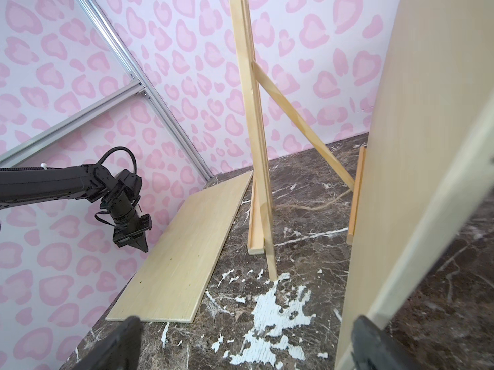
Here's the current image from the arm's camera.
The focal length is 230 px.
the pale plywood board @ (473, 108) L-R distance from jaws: 2.0 inches to the right
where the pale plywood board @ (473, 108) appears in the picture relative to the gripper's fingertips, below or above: above
